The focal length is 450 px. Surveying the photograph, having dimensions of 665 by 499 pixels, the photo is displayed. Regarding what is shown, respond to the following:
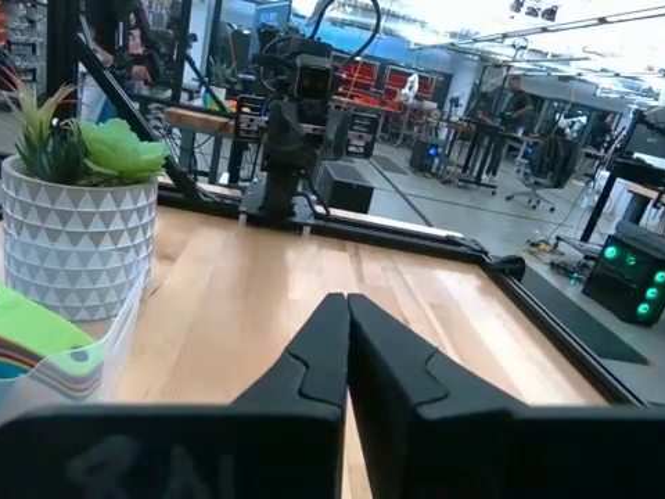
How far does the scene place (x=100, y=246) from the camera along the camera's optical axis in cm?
37.0

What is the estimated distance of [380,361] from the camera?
0.078 meters

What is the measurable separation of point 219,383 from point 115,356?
0.311ft

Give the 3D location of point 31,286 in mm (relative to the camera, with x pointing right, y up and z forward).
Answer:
(-260, -32, 365)

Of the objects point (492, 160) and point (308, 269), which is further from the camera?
point (492, 160)

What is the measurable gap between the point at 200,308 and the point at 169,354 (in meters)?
0.088

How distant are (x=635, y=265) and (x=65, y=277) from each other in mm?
3773

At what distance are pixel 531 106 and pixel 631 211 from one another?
178.1cm

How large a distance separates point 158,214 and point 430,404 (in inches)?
27.54

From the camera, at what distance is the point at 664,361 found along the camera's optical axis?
2756 mm

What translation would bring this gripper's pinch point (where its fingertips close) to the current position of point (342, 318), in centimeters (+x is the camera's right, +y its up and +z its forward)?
(-0.1, 0.4, -1.4)

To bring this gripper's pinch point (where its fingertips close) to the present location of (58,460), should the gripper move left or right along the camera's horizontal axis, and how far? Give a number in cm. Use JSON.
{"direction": "left", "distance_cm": 2.4}

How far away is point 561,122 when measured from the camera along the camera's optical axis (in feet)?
17.061

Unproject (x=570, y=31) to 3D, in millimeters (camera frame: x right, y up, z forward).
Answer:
(2569, 2371, 4978)

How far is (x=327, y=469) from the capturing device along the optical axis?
3.5cm

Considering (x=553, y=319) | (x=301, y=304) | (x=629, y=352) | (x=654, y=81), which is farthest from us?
(x=654, y=81)

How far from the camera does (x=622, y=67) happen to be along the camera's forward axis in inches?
194.78

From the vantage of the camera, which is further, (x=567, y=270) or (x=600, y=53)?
(x=600, y=53)

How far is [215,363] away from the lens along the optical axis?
1.256ft

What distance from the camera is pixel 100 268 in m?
0.376

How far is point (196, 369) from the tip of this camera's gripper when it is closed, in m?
0.297

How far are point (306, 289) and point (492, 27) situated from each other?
540.0cm

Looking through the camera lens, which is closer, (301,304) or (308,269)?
(301,304)

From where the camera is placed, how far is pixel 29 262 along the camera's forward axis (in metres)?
0.356

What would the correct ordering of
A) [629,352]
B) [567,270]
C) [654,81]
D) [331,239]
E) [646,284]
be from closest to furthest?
1. [331,239]
2. [629,352]
3. [646,284]
4. [567,270]
5. [654,81]

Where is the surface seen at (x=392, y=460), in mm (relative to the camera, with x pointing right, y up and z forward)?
(10, -34, 73)

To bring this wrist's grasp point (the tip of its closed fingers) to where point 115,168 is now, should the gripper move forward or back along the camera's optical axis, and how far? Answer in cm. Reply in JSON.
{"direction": "forward", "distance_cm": 25.6}
